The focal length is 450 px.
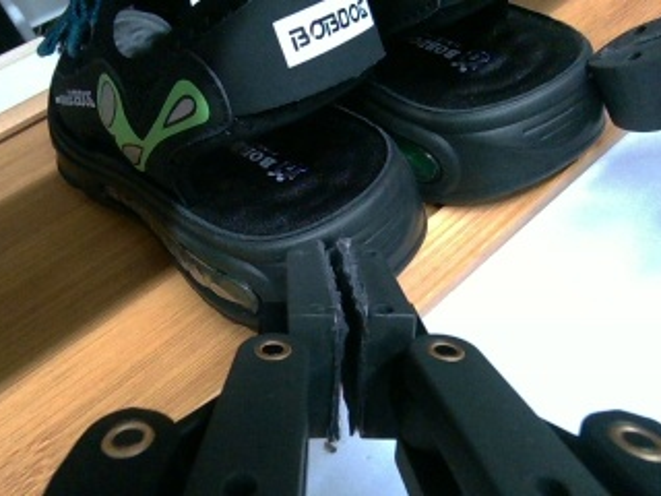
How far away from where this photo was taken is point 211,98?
0.099 m

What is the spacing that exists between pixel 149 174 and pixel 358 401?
0.088 metres

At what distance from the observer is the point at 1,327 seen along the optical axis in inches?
5.54

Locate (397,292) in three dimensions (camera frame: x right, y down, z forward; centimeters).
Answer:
(1.1, 0.8, 7.9)

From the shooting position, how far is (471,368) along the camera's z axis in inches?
2.63

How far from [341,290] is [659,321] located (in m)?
0.096

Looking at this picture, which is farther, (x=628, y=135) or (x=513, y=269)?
(x=628, y=135)

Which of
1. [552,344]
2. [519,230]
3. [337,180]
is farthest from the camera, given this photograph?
[519,230]

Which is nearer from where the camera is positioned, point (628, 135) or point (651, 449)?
point (651, 449)

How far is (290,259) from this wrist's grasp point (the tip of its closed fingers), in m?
0.027

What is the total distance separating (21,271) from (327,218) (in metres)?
0.130

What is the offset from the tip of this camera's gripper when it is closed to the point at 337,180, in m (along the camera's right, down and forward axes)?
(0.001, -0.022, -0.012)

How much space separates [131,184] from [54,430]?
74mm

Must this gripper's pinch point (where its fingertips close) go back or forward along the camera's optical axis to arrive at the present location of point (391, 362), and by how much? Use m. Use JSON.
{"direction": "back", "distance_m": 0.038}

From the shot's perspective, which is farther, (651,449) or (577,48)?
(577,48)

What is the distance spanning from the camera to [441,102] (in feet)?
0.433

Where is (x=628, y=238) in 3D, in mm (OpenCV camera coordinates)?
(89, -3, 143)

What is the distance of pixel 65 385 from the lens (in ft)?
0.412

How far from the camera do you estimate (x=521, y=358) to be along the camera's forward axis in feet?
0.405

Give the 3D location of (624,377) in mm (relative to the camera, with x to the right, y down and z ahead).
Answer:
(73, 32, 118)

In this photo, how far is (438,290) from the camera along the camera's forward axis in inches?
5.05

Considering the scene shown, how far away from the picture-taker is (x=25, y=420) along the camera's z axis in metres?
0.120

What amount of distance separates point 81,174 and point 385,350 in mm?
137

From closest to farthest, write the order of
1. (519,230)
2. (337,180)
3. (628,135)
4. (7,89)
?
(337,180)
(519,230)
(628,135)
(7,89)

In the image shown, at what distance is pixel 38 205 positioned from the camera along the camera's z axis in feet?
0.579

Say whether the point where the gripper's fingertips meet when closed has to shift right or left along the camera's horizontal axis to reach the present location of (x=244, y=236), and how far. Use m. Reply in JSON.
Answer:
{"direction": "left", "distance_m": 0.019}
